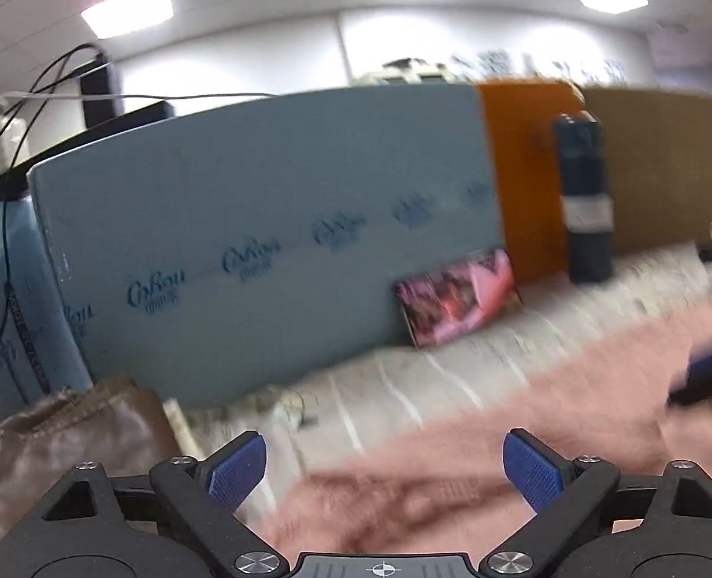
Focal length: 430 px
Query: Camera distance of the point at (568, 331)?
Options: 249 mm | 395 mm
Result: 395 mm
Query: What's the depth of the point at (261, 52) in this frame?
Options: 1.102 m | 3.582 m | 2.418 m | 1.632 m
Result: 3.582 m
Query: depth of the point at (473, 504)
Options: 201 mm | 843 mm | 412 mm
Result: 201 mm
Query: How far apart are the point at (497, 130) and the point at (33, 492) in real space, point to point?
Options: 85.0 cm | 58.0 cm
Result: 58.0 cm
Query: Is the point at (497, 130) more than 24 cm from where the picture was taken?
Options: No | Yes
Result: Yes
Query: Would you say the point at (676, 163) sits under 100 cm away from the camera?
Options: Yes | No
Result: Yes
